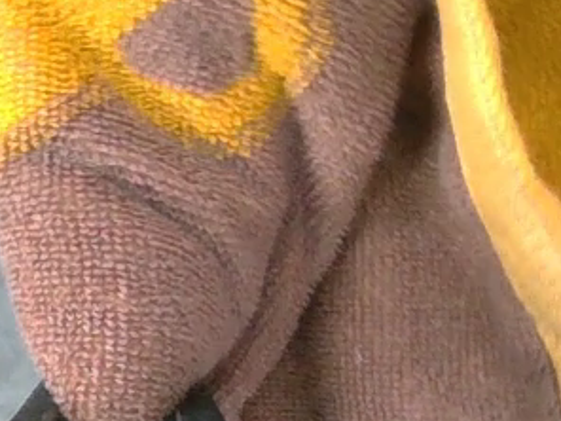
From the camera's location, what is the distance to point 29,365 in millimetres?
201

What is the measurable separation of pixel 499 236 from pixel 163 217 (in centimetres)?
5.0

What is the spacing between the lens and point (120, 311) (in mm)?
112

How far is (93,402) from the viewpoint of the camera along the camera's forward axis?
10.8 centimetres

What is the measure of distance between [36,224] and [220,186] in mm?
28

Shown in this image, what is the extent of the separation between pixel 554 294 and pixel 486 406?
3.1 centimetres

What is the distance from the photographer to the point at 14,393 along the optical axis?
203 millimetres

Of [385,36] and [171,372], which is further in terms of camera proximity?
[385,36]

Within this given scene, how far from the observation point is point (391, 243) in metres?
0.15

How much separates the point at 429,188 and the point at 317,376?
0.133ft

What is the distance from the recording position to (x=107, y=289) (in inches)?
4.44

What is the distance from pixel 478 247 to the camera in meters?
0.15

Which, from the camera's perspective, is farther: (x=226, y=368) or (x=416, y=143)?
(x=416, y=143)

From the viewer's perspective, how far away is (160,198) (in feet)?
0.39

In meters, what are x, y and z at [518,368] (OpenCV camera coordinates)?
(0.040, 0.027, 0.145)

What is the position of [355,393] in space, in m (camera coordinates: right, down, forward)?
(0.014, 0.034, 0.155)

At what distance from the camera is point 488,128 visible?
12.2 cm

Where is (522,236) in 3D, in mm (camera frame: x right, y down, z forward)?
(34, 4, 124)

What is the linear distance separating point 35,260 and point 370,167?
61 mm

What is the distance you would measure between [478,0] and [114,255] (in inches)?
2.43

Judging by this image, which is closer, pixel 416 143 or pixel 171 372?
pixel 171 372
